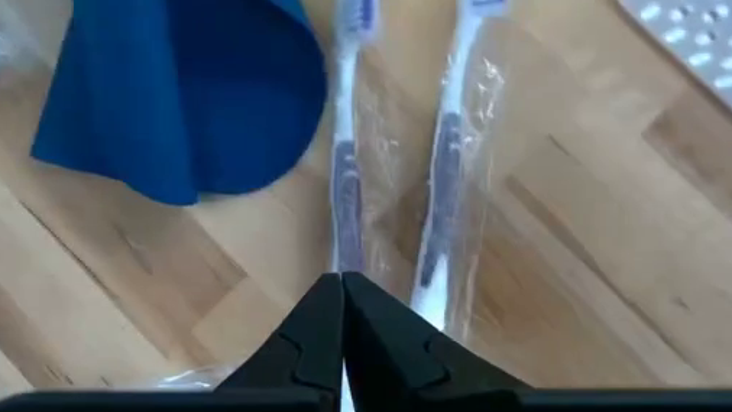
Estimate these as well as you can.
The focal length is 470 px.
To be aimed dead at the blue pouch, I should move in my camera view up.
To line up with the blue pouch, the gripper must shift left.
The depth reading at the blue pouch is 6 in.
